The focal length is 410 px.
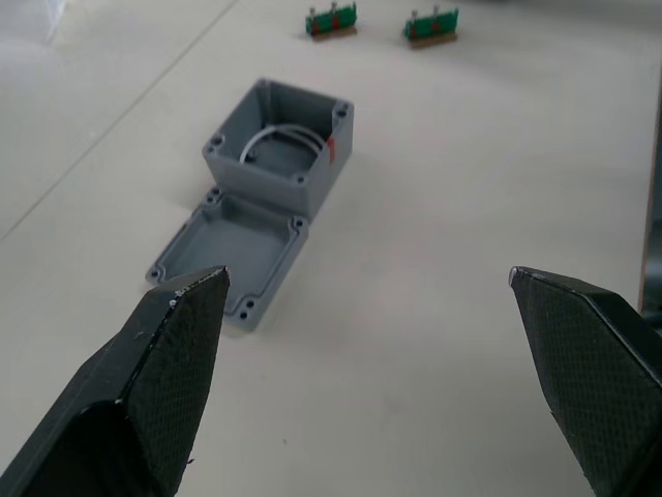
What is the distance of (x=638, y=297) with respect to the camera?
0.231 m

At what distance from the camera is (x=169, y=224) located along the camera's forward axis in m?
0.275

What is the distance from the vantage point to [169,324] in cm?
6.8

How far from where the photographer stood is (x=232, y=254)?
266 millimetres

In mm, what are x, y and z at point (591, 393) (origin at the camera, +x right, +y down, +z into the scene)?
(45, 26, 70)

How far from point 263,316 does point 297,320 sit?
0.020m

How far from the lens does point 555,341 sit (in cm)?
8.2

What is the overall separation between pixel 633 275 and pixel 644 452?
226mm

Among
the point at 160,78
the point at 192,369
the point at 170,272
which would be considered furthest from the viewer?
the point at 160,78

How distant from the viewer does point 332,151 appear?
0.267 metres

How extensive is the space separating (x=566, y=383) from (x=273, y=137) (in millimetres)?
273

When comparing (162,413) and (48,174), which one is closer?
(162,413)

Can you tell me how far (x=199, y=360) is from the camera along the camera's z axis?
0.260 ft

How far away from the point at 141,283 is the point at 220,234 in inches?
2.29

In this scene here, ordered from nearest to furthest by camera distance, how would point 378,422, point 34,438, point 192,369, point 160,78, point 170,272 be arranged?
point 34,438, point 192,369, point 378,422, point 170,272, point 160,78

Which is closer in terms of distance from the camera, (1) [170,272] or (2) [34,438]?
(2) [34,438]

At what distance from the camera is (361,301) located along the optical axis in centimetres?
24.2

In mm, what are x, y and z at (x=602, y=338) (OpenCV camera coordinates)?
(45, 15, 67)

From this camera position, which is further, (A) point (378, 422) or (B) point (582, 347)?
(A) point (378, 422)

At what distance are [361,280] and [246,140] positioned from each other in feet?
0.443

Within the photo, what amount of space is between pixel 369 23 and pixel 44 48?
12.82 inches

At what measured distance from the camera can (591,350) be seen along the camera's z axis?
0.231ft

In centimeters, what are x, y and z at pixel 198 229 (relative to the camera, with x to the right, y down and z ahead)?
(-9.0, -1.2, 27.4)
